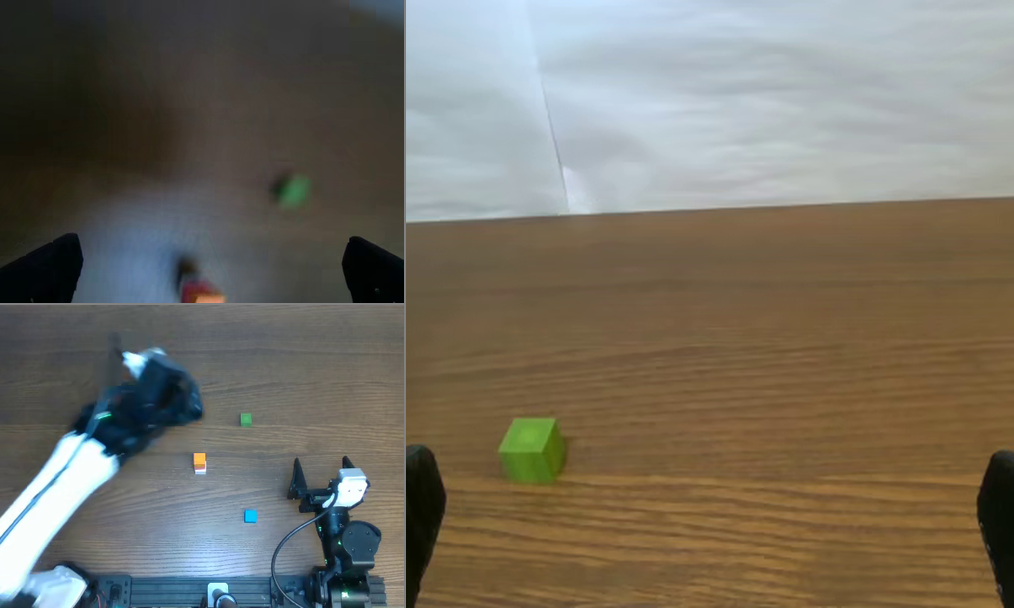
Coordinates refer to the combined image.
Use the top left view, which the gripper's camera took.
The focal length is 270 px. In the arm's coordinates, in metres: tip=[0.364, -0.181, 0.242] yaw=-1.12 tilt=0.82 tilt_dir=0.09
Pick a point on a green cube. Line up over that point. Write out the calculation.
Green cube: at (292, 189)
Going straight down, the gripper lands at: (136, 235)
Offset right in the image ≈ 0.219 m
Offset up in the image ≈ 0.073 m
Image right, in the arm's axes = (cos(yaw), sin(yaw)) = (cos(-1.12), sin(-1.12)) = (0.436, -0.900)
Image up, in the arm's axes = (-sin(yaw), cos(yaw)) = (0.900, 0.436)
Move = offset right × image right + offset up × image up = 0.219 × (0.436, -0.900) + 0.073 × (0.900, 0.436) = (0.161, -0.165) m
Goal = tip + move = (0.364, -0.181) + (0.161, -0.165) = (0.525, -0.346) m
Length of the move = √(0.161² + (-0.165)²) = 0.231 m
Already lined up (within 0.02 m)? 0.231 ≥ 0.02, so no
